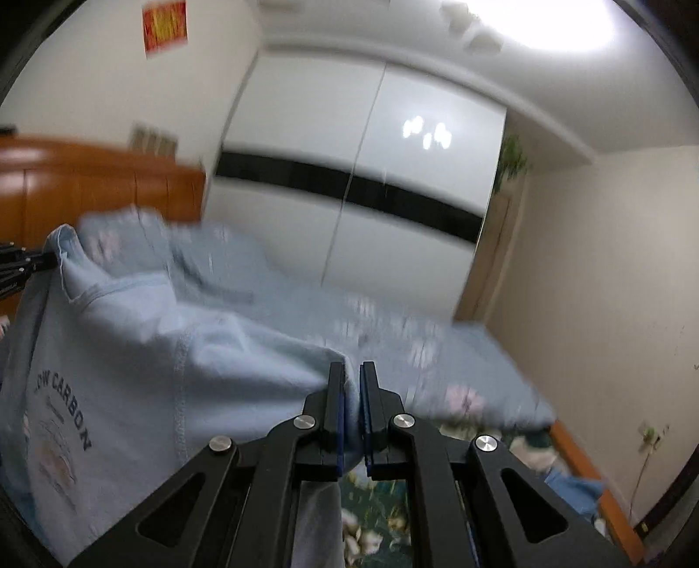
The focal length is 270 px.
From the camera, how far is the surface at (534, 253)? about 244.7cm
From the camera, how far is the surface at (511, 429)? about 67.4cm
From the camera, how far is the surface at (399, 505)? about 41.0cm
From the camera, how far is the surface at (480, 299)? about 332.1cm
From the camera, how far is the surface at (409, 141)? about 159.8cm
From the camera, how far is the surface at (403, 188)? about 169.6cm
